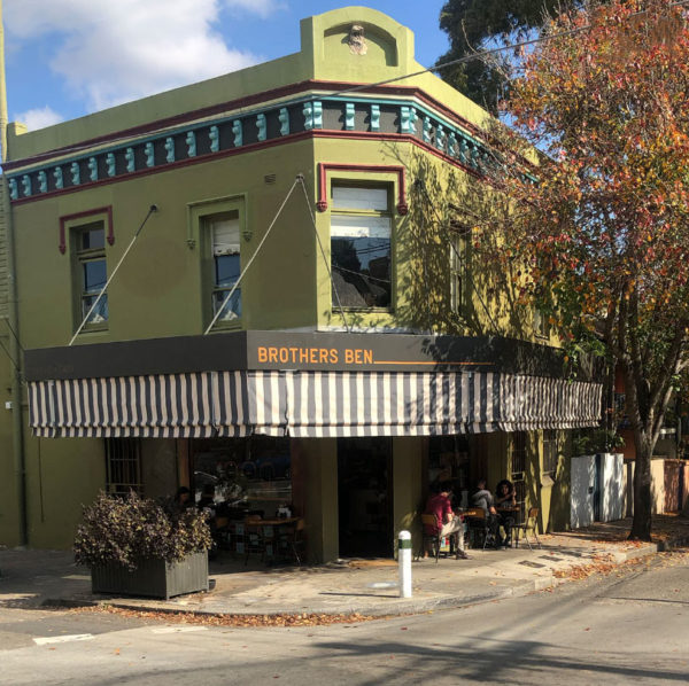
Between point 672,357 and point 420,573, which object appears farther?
point 672,357

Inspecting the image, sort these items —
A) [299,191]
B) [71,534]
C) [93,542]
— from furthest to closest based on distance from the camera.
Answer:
[71,534], [299,191], [93,542]

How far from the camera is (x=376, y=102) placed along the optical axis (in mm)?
14555

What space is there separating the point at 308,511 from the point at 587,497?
9534 millimetres

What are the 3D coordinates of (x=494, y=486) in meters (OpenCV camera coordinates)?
(3.07, 2.95, 17.50)

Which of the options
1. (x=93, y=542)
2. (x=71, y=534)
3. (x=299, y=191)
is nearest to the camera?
(x=93, y=542)

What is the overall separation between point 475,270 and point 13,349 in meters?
9.85

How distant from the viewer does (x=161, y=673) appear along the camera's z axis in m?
8.13

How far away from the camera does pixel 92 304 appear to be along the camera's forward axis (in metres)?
17.3

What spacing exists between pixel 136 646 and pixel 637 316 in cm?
1131

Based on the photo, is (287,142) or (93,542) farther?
(287,142)

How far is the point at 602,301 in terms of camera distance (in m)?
14.9

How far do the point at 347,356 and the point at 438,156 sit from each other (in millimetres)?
4803

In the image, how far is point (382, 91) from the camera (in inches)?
573

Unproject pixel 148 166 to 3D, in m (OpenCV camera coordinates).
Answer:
(-3.69, -3.32, 16.09)

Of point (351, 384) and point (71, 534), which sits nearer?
point (351, 384)

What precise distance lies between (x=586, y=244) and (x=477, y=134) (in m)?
3.38

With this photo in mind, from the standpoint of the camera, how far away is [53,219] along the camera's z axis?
1748 cm

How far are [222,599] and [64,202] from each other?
9.17 metres

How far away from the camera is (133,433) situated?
13.3 meters

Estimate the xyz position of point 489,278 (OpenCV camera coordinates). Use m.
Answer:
(2.94, -1.31, 17.31)

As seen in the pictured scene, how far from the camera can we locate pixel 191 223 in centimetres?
1550

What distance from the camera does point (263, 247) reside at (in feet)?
48.2
